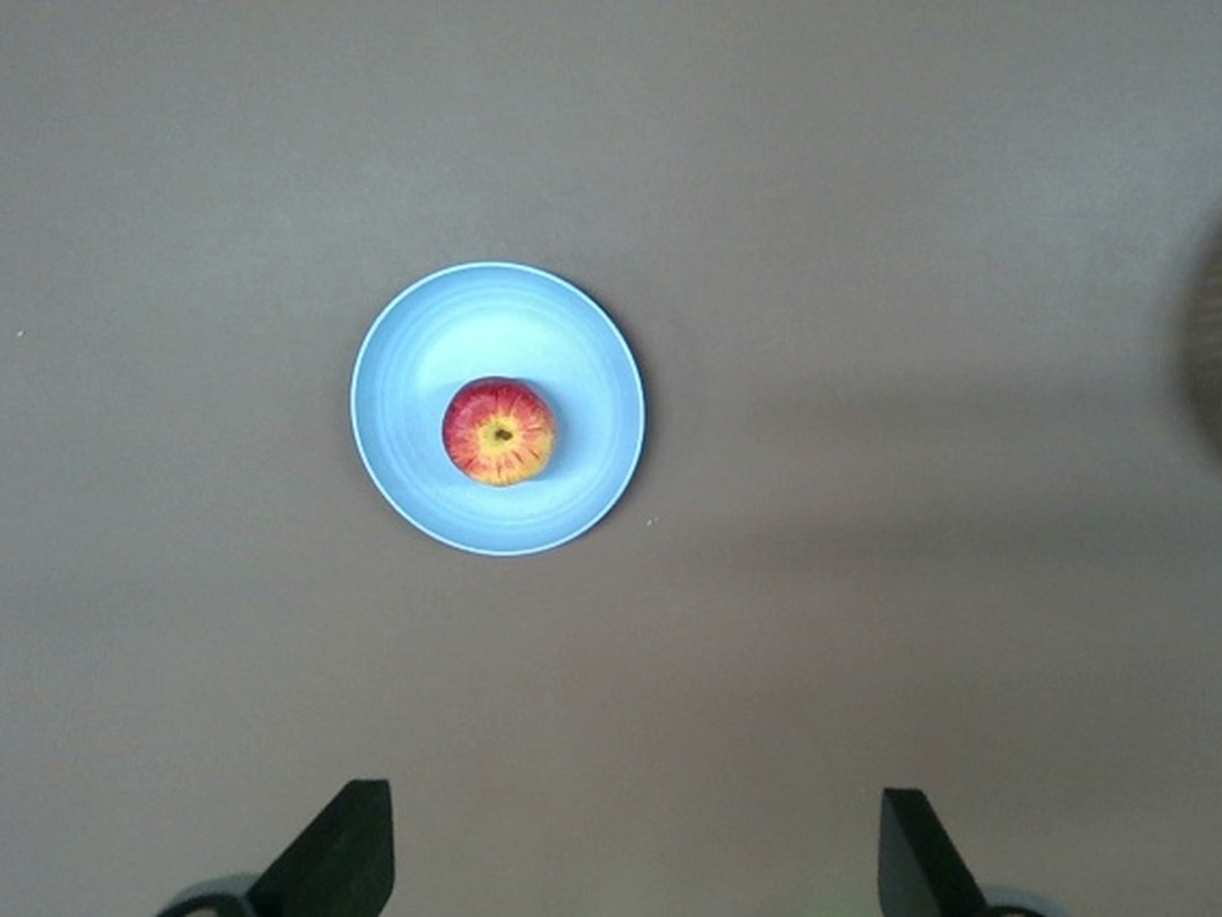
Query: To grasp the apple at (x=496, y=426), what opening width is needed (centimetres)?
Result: Around 7.0 cm, I'd say.
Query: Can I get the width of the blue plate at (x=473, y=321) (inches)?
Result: About 7.8 in, judging by the image.
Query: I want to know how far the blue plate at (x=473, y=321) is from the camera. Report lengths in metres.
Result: Looks like 0.565 m.
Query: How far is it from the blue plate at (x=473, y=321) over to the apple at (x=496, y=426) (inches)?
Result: Somewhere around 3.5 in.
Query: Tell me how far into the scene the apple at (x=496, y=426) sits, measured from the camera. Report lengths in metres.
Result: It's 0.526 m away.
